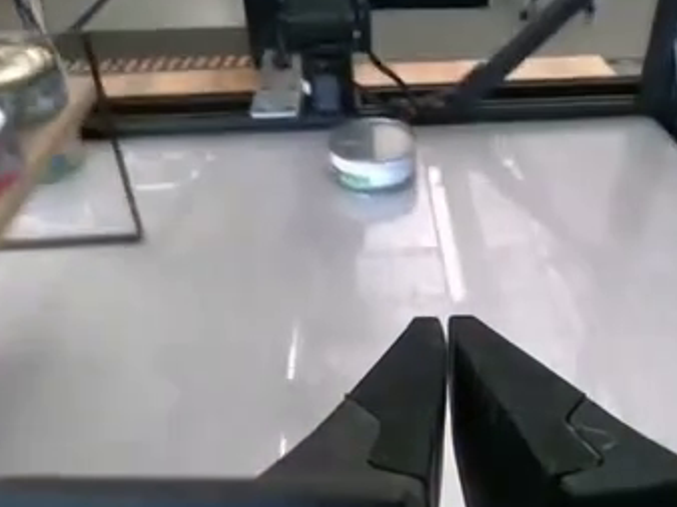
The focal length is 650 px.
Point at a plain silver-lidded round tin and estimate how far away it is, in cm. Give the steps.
Location: (373, 141)
Opposite edges: (329, 155), (413, 155)
Size in pixels = 413 - 329 = 84 px
Actual size ≈ 7.8 cm
Depth = focal length × actual size / size in pixels = 650 × 7.8 / 84 = 60.4 cm
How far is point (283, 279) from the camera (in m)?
0.510
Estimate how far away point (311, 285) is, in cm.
50.5
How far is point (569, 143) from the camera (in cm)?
67.7
